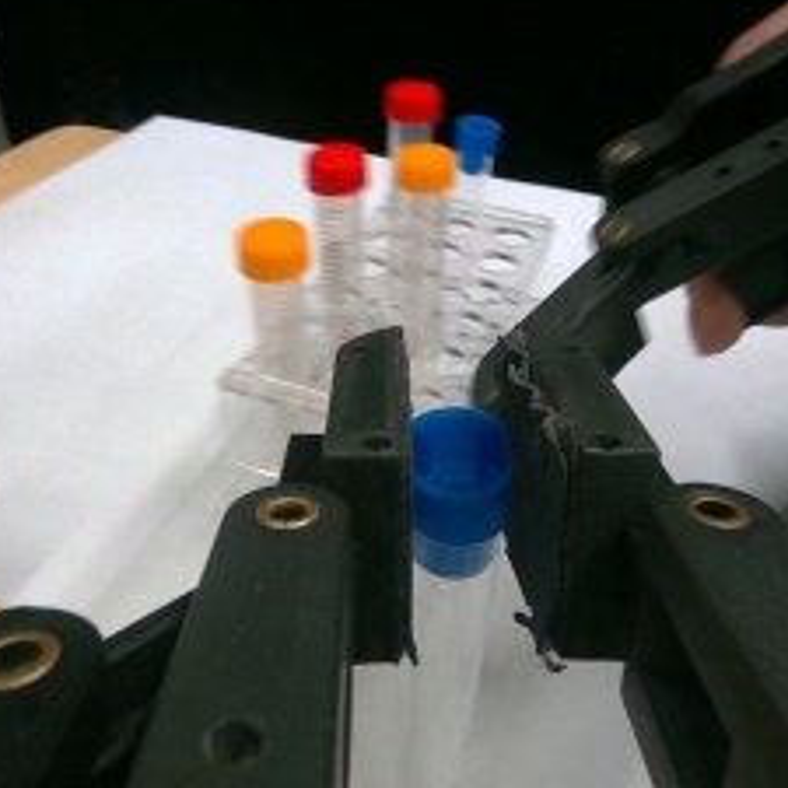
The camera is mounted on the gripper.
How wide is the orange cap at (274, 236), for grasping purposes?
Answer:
Around 19 millimeters
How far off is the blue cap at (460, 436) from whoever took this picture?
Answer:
Around 95 millimeters
